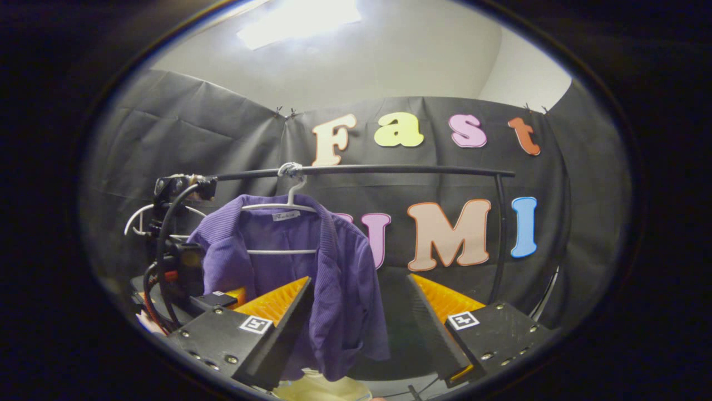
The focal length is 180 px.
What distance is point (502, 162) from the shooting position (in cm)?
61.9

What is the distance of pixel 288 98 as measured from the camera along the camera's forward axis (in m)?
1.104

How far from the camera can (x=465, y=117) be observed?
2.354 ft

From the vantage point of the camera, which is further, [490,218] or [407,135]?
[407,135]

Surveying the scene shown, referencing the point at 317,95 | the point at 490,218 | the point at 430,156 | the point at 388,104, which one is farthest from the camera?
the point at 317,95

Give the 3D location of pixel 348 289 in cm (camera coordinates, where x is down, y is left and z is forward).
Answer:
(20.8, 1.9, 34.6)

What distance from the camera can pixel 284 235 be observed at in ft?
1.007

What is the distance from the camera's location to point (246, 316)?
0.060 m

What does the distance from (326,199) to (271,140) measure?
584 millimetres

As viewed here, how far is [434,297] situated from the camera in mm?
99

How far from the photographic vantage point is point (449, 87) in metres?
0.840

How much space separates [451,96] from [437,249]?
3.496ft

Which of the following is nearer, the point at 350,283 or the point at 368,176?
the point at 350,283

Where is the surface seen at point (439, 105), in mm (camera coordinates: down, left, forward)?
(-645, -468, 783)

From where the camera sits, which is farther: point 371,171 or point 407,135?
point 407,135

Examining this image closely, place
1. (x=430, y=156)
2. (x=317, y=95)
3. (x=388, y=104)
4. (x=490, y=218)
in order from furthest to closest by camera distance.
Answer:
(x=317, y=95) > (x=388, y=104) > (x=430, y=156) > (x=490, y=218)

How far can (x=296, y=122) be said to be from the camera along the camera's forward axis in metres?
1.050

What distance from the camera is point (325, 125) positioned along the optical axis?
37.42 inches

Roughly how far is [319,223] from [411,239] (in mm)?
462

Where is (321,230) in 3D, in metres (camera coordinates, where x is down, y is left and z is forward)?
(0.054, 0.067, 0.326)

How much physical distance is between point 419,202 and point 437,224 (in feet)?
0.415

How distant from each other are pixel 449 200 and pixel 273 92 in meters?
1.452

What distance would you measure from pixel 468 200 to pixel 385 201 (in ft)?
1.167
